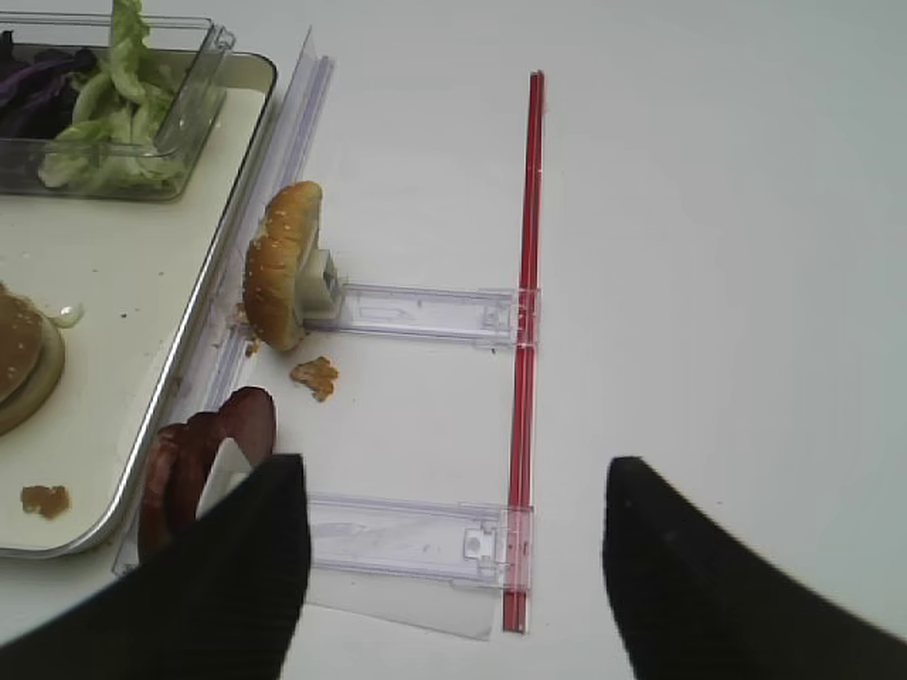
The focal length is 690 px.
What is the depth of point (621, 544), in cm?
10.8
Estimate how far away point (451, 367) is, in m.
0.382
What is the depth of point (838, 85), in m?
0.515
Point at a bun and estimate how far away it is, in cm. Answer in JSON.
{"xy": [281, 247], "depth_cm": 33.3}
